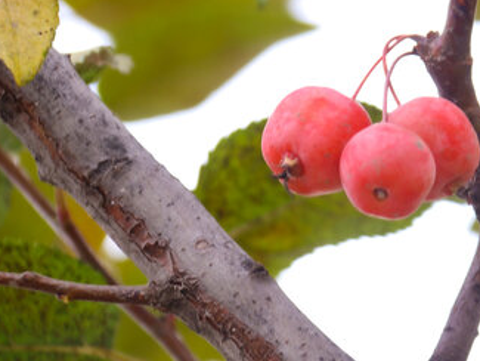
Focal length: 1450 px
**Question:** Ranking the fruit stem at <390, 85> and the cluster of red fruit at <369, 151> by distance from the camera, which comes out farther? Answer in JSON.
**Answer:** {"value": "fruit stem"}

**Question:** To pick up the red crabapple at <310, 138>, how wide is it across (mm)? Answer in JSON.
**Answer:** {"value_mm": 23}

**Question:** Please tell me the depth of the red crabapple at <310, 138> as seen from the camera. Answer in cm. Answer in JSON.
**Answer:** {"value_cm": 31.5}

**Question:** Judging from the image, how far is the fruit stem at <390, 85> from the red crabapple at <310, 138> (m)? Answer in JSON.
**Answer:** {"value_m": 0.041}

